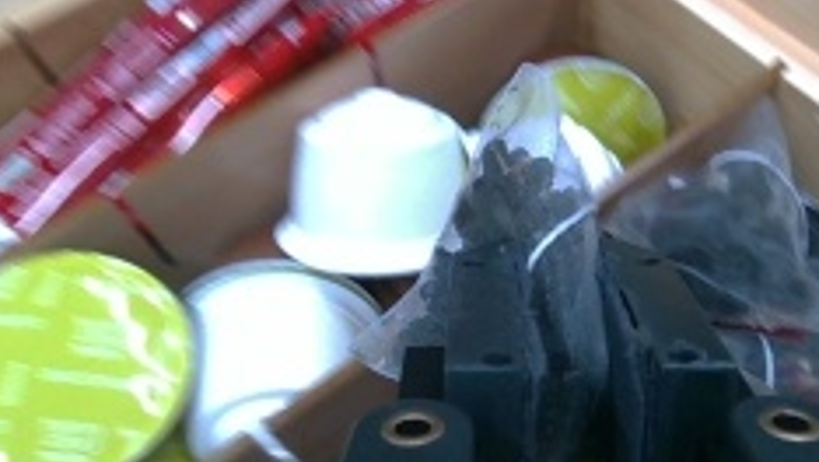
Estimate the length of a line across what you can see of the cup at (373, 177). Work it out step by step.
Physical size ≈ 4.3 cm
Opposite edges: (342, 272), (401, 96)
Size in pixels = √((401 − 342)² + (272 − 96)²) = 186 px
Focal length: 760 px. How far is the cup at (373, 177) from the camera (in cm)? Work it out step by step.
Depth = focal length × physical size / size in pixels = 760 × 4.3 / 186 = 17.6 cm
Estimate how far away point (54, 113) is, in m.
0.204
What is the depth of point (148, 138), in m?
0.190
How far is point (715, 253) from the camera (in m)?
0.157
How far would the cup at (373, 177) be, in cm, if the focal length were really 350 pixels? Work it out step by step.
Depth = focal length × physical size / size in pixels = 350 × 4.3 / 186 = 8.1 cm
